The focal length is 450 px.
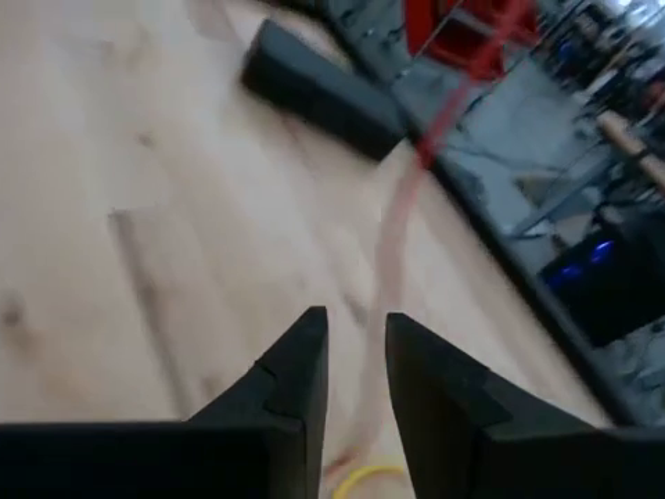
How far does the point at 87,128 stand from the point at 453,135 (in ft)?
10.172

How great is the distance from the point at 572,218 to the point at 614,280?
0.848m

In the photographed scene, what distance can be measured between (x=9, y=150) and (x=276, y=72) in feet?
0.727

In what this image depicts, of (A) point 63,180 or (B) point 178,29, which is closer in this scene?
(A) point 63,180

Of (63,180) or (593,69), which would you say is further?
(593,69)

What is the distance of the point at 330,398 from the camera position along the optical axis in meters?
0.242

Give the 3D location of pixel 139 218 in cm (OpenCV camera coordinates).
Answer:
(-10.6, -1.7, 24.1)

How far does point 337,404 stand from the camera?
0.242 metres

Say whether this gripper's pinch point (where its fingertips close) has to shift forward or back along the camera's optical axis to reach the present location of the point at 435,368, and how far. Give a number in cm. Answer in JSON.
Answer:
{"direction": "back", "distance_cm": 3.4}

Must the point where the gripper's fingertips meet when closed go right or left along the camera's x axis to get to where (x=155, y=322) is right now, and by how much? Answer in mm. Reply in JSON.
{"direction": "left", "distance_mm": 91}

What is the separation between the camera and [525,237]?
2.711 meters

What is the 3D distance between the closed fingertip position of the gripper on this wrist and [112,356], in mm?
132

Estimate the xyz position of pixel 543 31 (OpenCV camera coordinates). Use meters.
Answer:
(1.564, -1.618, 3.369)

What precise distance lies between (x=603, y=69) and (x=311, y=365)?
15.241ft

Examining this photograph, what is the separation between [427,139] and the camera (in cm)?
51.8

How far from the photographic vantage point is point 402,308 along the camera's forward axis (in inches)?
12.91

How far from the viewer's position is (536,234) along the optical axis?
9.259 ft

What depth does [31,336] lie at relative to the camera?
0.574 ft

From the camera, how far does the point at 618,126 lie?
2.027m

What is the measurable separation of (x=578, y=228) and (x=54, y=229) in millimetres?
3188

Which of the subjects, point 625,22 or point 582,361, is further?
point 625,22

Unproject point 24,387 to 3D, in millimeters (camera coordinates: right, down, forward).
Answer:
(-116, 52, 163)

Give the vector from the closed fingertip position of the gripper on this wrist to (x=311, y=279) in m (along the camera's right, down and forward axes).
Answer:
(-0.021, 0.000, 0.182)

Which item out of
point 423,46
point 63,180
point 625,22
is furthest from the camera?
point 625,22

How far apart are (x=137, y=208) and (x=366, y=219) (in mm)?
188

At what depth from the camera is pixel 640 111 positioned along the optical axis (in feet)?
12.091

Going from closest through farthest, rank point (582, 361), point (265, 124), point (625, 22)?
point (265, 124) < point (582, 361) < point (625, 22)
